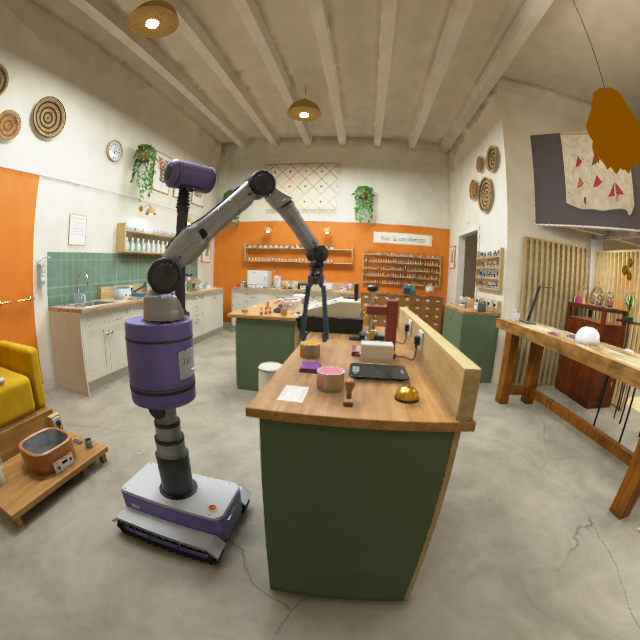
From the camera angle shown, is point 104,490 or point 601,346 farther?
point 601,346

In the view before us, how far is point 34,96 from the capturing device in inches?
69.81

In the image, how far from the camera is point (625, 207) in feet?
7.688

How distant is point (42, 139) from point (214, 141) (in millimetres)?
4438

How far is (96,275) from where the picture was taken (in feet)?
10.993

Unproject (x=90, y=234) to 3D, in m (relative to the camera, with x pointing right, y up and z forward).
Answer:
(-2.791, 1.040, 3.155)

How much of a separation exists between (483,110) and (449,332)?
3.408 metres

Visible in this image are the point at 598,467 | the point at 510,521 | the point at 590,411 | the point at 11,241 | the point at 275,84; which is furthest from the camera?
the point at 275,84

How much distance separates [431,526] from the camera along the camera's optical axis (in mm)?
878

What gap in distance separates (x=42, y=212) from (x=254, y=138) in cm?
500.6

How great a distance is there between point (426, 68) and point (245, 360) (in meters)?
4.417

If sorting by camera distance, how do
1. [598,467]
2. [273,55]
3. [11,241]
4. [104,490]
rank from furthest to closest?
[273,55], [11,241], [598,467], [104,490]

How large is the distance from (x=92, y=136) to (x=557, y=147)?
18.850 ft

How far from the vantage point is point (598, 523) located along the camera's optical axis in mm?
1123

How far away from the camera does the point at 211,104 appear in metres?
4.427

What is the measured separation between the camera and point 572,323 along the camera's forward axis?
3.163 metres

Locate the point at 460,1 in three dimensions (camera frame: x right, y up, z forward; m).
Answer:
(1.307, 2.963, 1.750)

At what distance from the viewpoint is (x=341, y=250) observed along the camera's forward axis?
6.387 metres

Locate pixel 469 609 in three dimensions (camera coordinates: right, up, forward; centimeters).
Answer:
(61.8, -119.7, 85.3)

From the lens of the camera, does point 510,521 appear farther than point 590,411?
No

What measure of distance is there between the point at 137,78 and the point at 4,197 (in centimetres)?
275.0

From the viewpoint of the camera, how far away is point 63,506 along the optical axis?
1207 mm

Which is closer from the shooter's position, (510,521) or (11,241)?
(510,521)
